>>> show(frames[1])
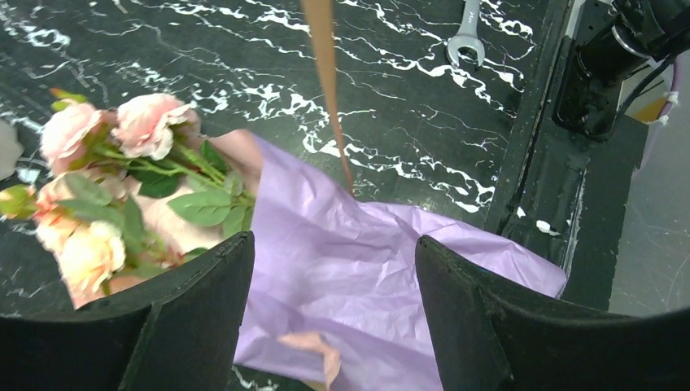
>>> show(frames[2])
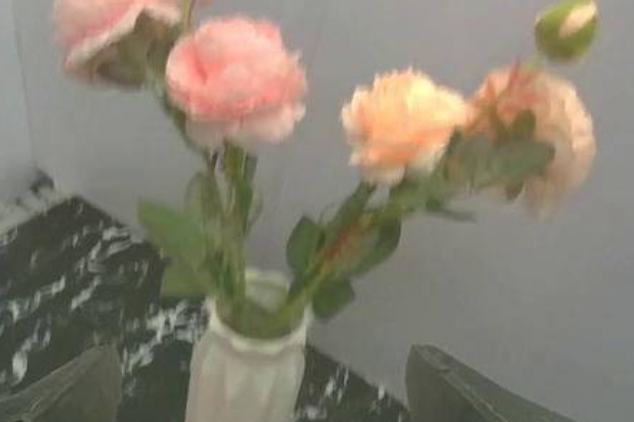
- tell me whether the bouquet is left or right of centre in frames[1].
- Left.
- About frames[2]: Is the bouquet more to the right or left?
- Right.
